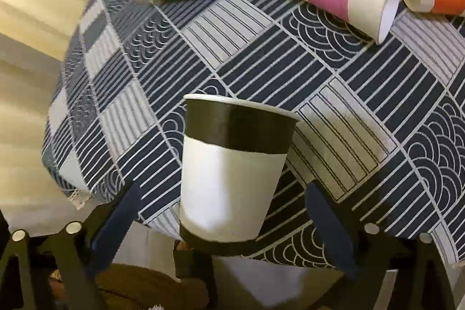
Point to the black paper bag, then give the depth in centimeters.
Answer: I don't see any black paper bag in this image.
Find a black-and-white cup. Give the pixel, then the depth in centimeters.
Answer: (235, 170), 11.1 cm
